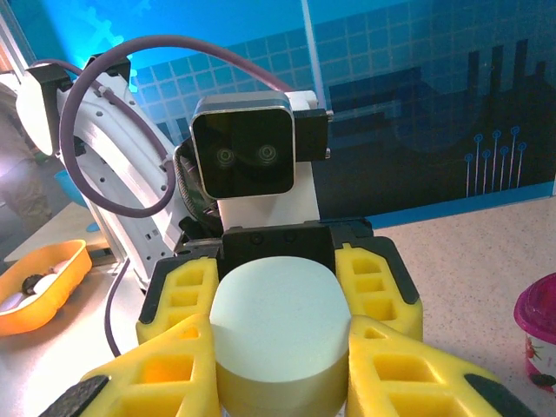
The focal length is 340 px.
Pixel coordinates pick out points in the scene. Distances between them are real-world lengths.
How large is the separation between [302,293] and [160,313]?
0.180 ft

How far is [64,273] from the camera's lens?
0.711m

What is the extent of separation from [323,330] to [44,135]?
361 millimetres

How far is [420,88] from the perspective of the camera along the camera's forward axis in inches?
25.89

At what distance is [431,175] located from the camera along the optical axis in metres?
0.744

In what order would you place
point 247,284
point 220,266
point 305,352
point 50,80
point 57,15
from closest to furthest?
1. point 305,352
2. point 247,284
3. point 220,266
4. point 50,80
5. point 57,15

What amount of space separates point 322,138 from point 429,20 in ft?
1.970

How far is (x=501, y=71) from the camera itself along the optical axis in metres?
0.645

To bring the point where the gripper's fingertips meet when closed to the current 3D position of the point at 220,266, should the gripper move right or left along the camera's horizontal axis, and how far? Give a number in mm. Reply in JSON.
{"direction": "left", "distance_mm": 29}

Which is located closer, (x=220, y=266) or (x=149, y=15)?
(x=220, y=266)

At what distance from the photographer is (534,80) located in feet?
2.144

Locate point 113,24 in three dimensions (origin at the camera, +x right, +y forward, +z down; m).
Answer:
(-0.300, 0.608, -0.338)

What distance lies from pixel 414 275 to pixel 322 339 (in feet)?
1.794

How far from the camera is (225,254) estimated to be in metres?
0.167

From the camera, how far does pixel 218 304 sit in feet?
0.313

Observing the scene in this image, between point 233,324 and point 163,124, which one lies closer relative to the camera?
point 233,324

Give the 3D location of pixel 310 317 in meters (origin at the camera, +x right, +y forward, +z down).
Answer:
(0.008, 0.090, 0.028)

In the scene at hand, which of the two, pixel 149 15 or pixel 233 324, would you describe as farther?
pixel 149 15

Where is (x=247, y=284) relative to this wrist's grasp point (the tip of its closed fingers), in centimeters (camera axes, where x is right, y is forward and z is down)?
(-1.1, 0.8, -1.3)

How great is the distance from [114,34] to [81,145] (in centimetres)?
37.8

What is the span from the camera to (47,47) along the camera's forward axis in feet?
2.044

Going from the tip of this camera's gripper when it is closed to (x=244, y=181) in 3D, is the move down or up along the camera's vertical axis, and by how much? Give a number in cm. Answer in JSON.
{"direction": "up", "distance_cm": 4.8}

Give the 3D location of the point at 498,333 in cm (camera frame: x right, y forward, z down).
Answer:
(29.0, 44.6, 16.0)

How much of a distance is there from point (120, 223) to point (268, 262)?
318 millimetres

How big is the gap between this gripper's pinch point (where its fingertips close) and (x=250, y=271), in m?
0.023

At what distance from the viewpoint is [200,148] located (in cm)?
13.9

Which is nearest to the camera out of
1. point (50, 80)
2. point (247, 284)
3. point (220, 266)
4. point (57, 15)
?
point (247, 284)
